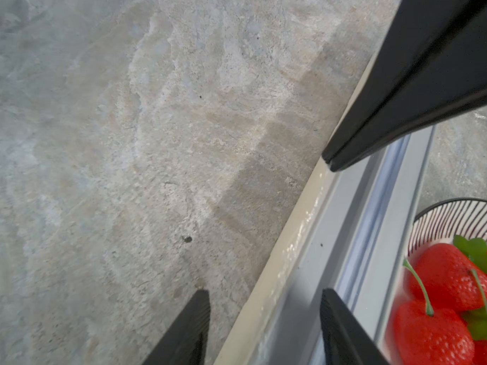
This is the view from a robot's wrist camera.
Query: Moving forward 0.03 m along where it's aimed, does the hand stay short of the plate at (x=472, y=218)?
A) No
B) Yes
Result: B
Query: how much left or right till im lined up with the plate at (x=472, y=218)
A) left by 0.15 m
B) right by 0.15 m
Result: B
